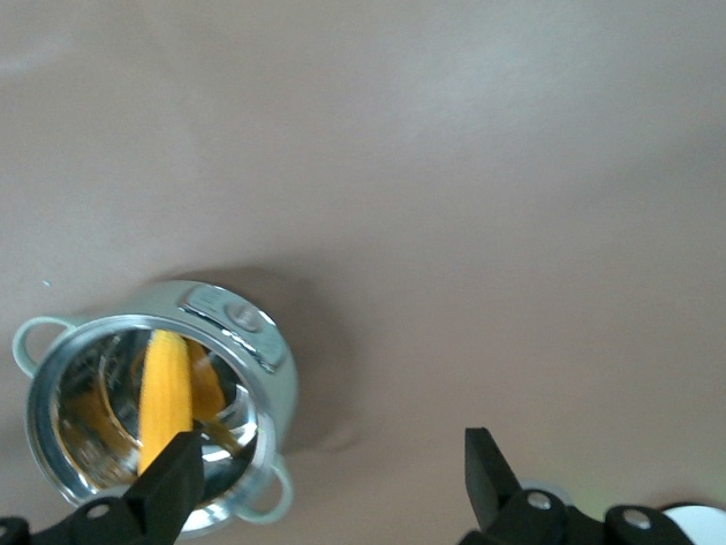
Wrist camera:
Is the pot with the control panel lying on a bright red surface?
No, the surface is greyish beige
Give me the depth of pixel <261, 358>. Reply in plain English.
0.431 m or so.
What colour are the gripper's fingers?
Black
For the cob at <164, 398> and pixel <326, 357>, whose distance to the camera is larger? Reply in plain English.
My answer is pixel <326, 357>.
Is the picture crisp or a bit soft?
The picture is a bit soft, with slightly blurred detail.
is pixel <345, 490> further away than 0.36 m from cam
yes
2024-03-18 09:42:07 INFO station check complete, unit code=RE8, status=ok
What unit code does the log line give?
RE8
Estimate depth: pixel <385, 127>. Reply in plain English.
It's about 0.488 m away.
